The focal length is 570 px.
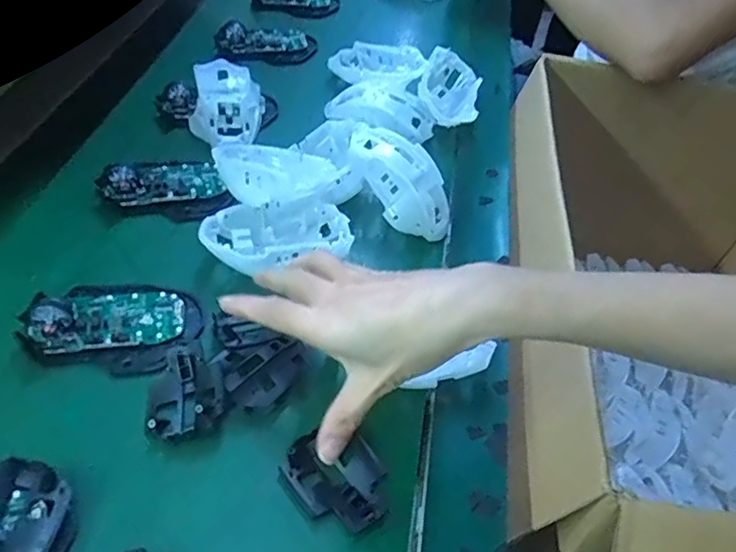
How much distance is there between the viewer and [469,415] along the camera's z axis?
38.6 centimetres

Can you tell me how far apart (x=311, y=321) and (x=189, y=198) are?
0.735 ft

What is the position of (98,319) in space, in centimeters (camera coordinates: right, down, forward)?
(-18.5, 3.0, 39.5)

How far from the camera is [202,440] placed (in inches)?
14.30

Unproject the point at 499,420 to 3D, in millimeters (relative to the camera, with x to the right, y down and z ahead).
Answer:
(89, 97, 387)

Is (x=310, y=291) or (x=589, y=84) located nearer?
(x=310, y=291)

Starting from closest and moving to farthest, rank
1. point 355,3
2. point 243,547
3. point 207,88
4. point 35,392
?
point 243,547, point 35,392, point 207,88, point 355,3

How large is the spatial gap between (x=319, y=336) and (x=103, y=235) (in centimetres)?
24.4

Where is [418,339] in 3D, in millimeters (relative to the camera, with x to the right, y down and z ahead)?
(25, 32, 291)

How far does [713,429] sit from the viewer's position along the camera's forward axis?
641 mm

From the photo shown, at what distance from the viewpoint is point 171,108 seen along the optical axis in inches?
21.86

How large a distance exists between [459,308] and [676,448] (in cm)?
50.4

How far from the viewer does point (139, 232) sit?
0.464 meters

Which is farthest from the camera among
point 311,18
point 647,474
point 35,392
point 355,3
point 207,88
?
point 355,3

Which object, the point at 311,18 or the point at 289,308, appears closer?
the point at 289,308

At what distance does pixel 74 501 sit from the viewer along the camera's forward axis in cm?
33.1

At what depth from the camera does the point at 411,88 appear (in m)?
0.590

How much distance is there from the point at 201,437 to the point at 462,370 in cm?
17.4

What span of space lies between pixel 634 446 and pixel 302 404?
45.6 cm

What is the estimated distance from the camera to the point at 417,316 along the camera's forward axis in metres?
0.290

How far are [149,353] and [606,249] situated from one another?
2.497ft

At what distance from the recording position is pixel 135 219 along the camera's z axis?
0.469m
